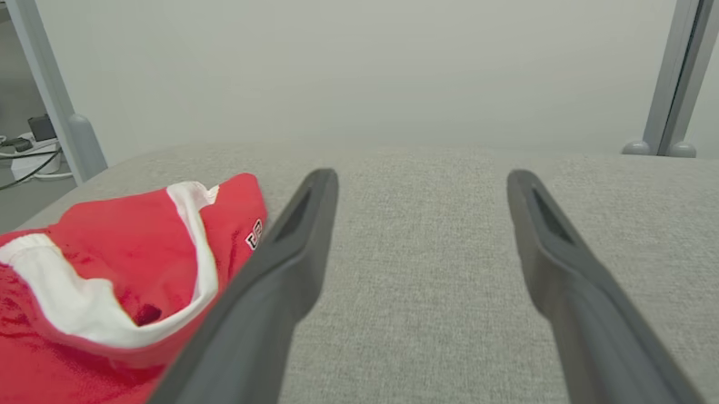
Measured from the camera, the closer of the surface at x=540, y=39 and the surface at x=579, y=345 is the surface at x=579, y=345.
Depth comparison of the surface at x=375, y=362 and the surface at x=204, y=397: the farther is the surface at x=375, y=362.
Of the surface at x=165, y=181 and the surface at x=424, y=96, the one with the larger depth is the surface at x=424, y=96.
The distance from the camera to the surface at x=90, y=219 is 31 cm.
A straight line from the surface at x=579, y=345 to the surface at x=375, y=362 would be 17 cm long.
